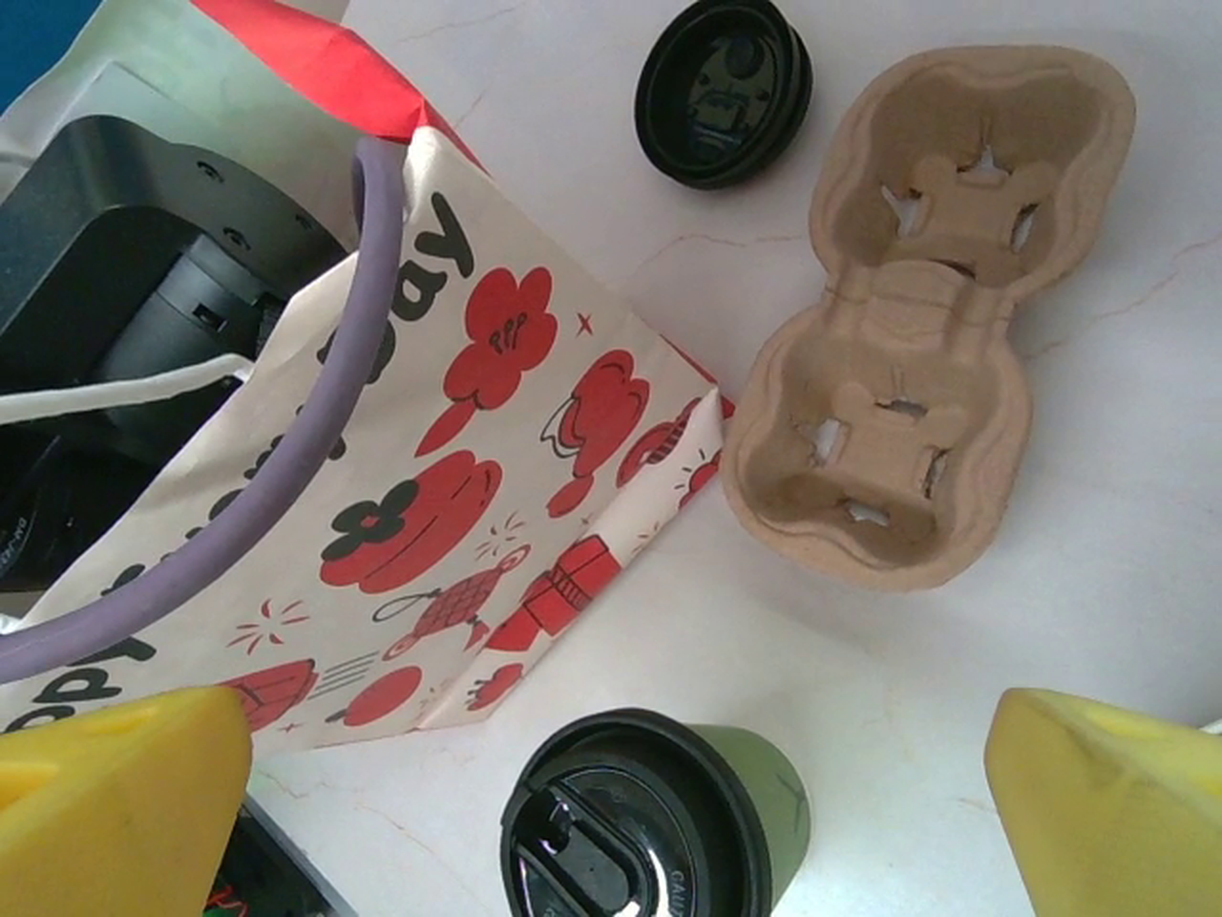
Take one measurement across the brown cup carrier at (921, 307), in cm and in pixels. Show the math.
Real size: about 21.0 cm
Edge pixels: (831, 573), (1010, 48)
Apparent size = sqrt((1010 - 831)^2 + (573 - 48)^2) = 555 px
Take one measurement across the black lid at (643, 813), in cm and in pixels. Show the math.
Real size: about 7.7 cm
Edge pixels: (505, 813), (757, 813)
Apparent size = 757 - 505 = 252 px
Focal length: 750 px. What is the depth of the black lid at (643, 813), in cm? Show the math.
Depth = focal length * real size / apparent size = 750 * 7.7 / 252 = 22.9 cm
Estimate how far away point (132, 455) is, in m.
0.17
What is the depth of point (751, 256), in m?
0.38
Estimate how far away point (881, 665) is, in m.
0.31
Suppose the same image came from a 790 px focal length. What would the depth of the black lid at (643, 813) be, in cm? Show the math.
Depth = focal length * real size / apparent size = 790 * 7.7 / 252 = 24.1 cm
